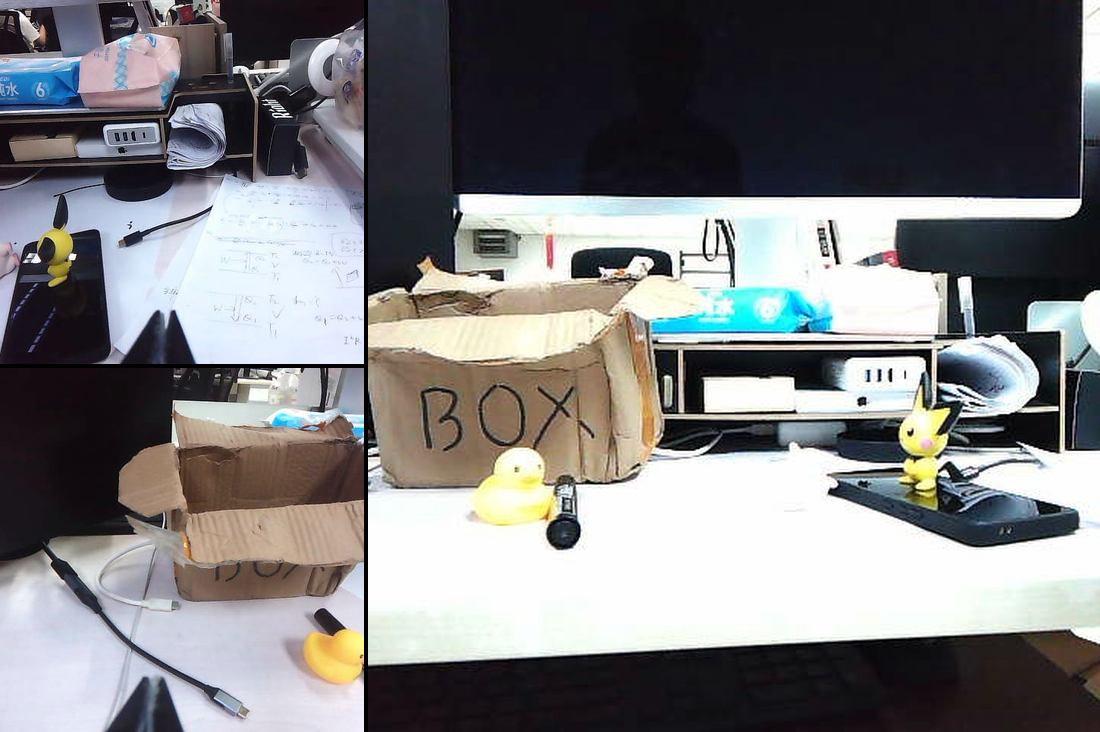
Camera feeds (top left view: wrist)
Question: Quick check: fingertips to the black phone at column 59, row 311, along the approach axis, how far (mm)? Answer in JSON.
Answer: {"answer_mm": 127}

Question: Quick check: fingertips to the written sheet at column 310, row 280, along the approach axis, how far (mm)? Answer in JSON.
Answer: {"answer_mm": 166}

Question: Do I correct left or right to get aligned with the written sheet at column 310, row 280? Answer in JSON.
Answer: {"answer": "right"}

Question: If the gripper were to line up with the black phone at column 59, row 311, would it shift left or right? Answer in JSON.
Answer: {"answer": "left"}

